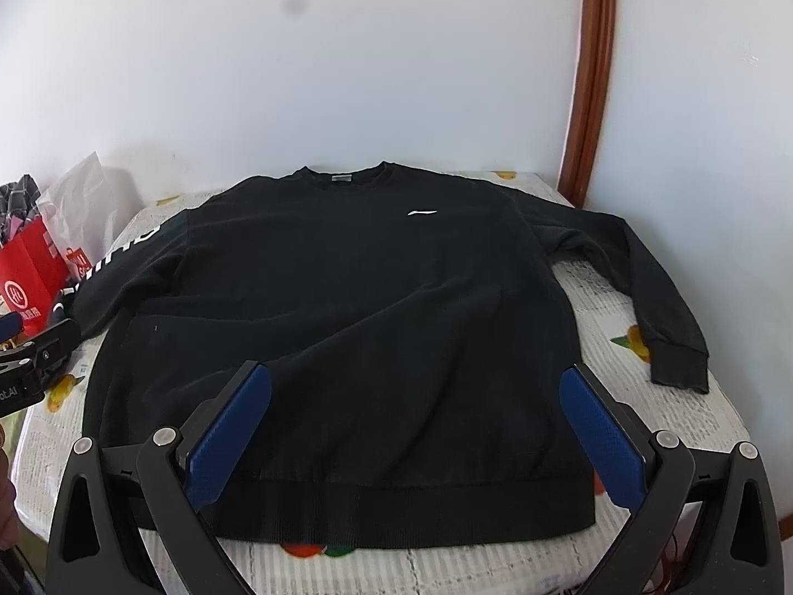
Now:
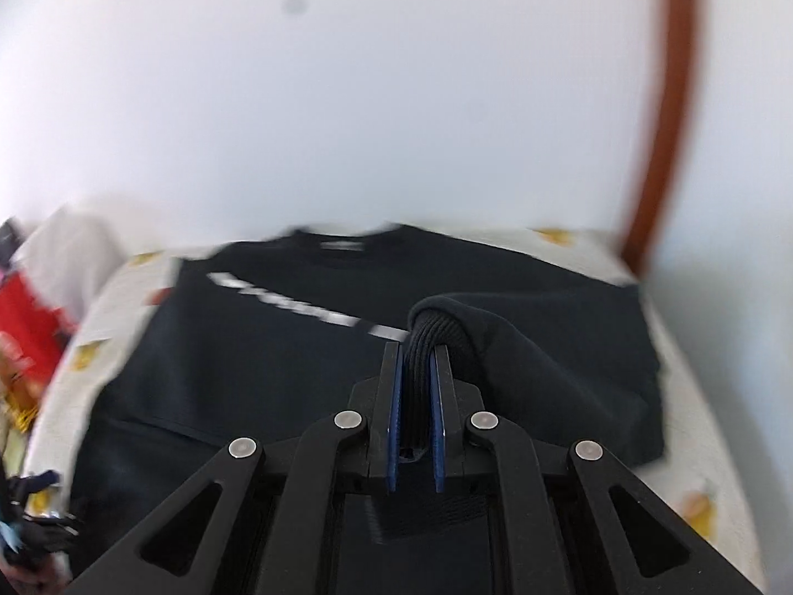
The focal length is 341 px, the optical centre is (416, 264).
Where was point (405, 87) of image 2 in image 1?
[393, 61]
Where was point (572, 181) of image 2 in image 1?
[518, 134]
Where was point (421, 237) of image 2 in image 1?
[406, 172]
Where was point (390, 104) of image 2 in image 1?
[382, 73]
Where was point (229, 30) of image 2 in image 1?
[265, 12]
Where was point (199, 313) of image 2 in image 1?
[230, 221]
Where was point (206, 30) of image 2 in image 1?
[246, 10]
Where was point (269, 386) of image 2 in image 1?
[298, 254]
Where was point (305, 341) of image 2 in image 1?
[323, 228]
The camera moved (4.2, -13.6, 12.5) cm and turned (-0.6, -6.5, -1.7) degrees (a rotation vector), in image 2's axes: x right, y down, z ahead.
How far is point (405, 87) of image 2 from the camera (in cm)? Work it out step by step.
Same point in image 1: (393, 61)
Lens distortion: too large to triangulate
Estimated depth ≈ 38.4 cm
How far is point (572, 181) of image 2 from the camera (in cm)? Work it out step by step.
Same point in image 1: (518, 134)
Lens distortion: too large to triangulate
Estimated depth ≈ 48.8 cm
